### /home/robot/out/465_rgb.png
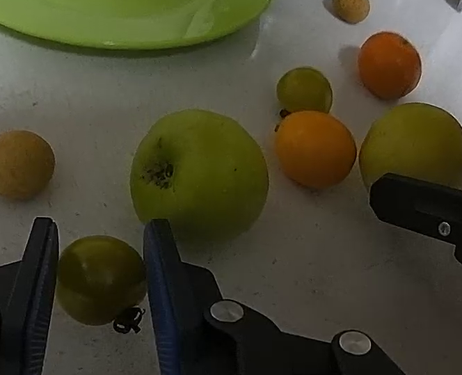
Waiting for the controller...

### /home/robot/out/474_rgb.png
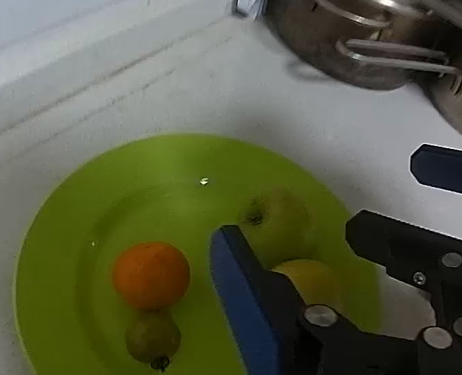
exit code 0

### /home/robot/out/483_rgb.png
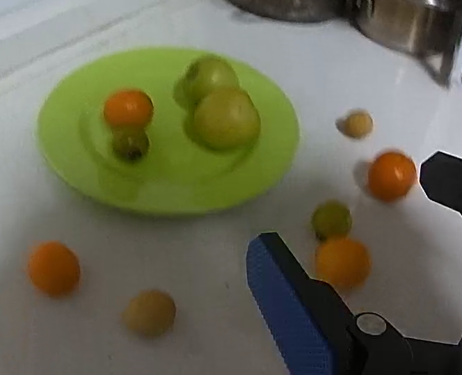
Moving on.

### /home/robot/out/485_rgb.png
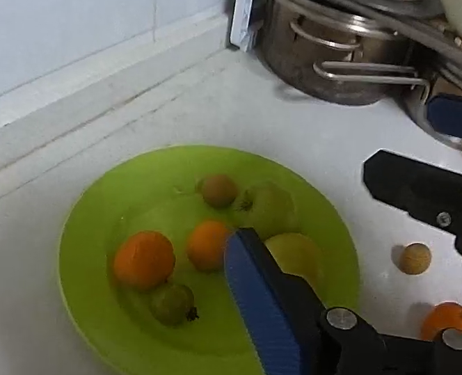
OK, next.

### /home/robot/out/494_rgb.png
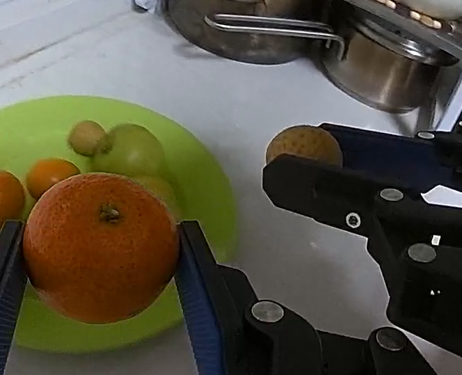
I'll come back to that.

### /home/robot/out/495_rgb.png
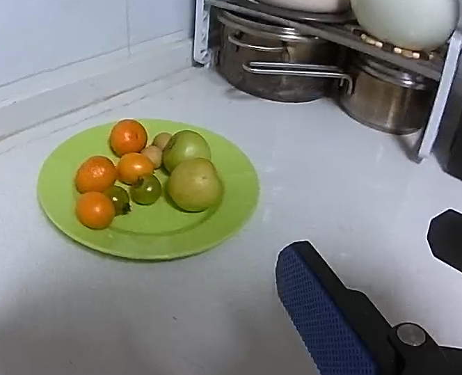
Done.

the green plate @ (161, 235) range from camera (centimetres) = 38.3
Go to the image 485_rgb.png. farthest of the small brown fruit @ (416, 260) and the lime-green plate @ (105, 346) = small brown fruit
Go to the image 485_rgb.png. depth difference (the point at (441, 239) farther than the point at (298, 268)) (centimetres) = 10.8
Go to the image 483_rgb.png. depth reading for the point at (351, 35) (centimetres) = 55.8
